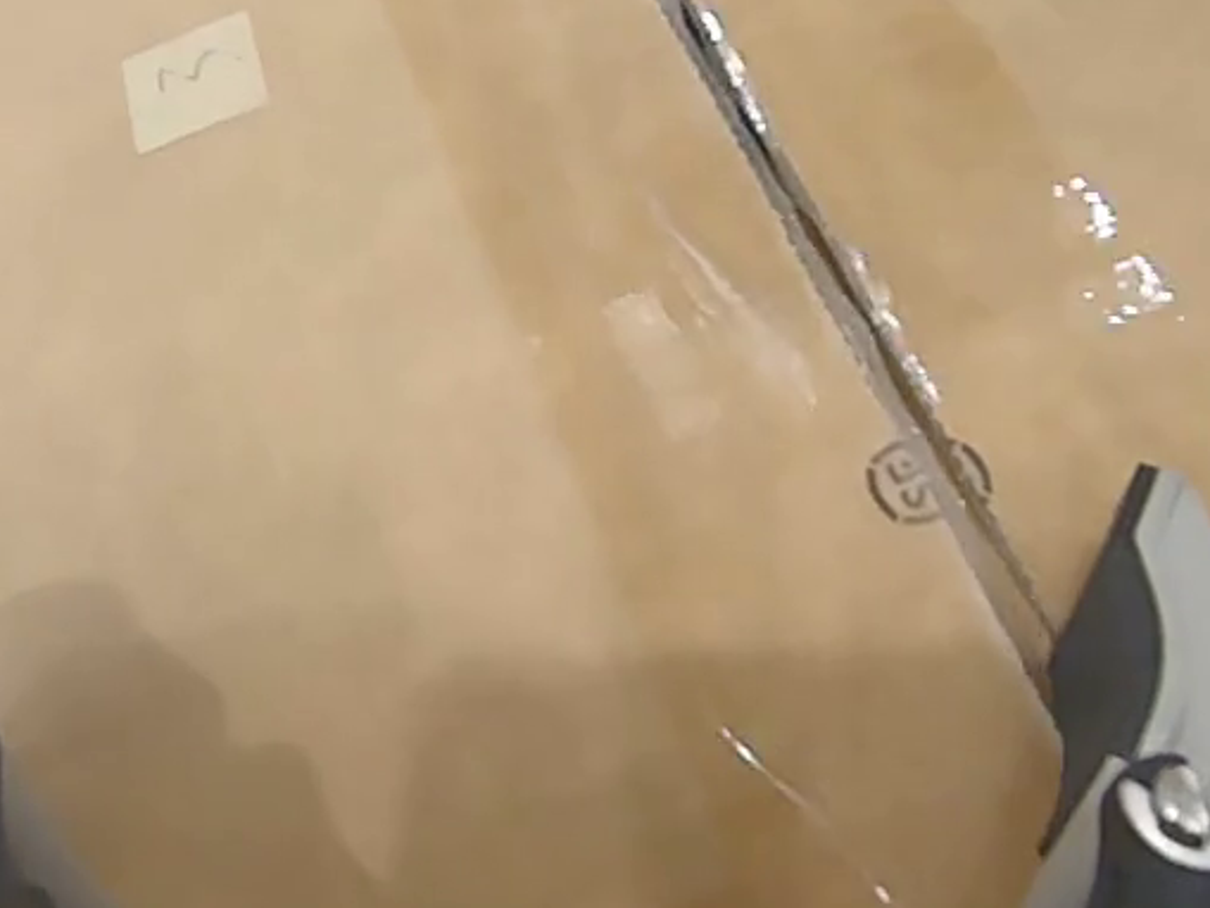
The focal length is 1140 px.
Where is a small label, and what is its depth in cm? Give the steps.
Position in the image: (188, 77)
Endpoints: (126, 109), (258, 56)
Apparent size = √((258 − 126)² + (109 − 56)²) = 142 px
Actual size ≈ 2.1 cm
Depth = focal length × actual size / apparent size = 1140 × 2.1 / 142 = 16.9 cm
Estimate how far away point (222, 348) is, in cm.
14.4
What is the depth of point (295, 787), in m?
0.118
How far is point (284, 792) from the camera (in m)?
0.118
